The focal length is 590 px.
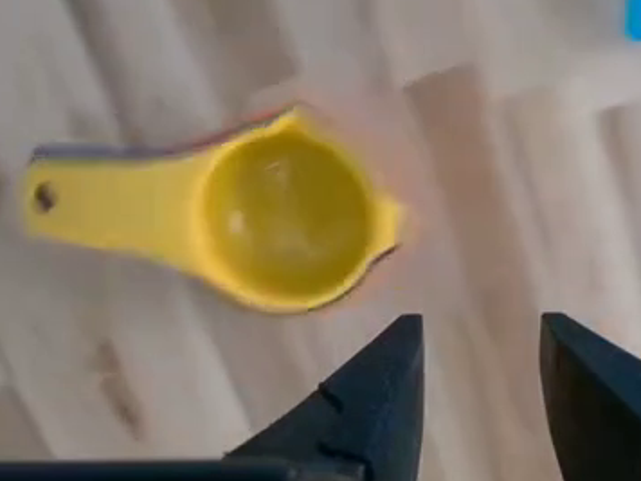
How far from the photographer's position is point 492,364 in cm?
30.6

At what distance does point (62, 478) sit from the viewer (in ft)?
0.12

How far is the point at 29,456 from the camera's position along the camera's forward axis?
319 millimetres

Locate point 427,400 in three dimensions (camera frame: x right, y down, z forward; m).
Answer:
(0.058, 0.087, 0.310)

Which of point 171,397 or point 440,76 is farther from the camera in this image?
point 171,397

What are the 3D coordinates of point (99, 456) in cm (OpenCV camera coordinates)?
(-10.8, 10.9, 31.9)

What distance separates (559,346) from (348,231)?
165 mm

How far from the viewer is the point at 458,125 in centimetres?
28.6

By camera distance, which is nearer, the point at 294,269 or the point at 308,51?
the point at 294,269

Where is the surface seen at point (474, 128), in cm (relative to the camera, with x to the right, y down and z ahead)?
(7.8, -5.7, 28.6)

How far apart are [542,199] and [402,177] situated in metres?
0.07

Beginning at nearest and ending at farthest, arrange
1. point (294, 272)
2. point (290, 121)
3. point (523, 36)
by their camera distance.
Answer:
point (290, 121) → point (294, 272) → point (523, 36)

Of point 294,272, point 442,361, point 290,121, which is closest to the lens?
point 290,121

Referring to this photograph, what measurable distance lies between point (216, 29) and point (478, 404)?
232 millimetres

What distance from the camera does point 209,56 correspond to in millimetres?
285

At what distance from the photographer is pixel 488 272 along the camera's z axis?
0.30 m

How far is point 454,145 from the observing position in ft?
0.94

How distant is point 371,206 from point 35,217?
5.12 inches

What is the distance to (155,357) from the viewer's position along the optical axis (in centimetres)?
31.0

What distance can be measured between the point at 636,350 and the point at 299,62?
0.783 feet

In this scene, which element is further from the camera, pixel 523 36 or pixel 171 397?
pixel 171 397

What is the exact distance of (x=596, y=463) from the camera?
7.4 centimetres

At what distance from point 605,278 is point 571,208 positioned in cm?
4.5
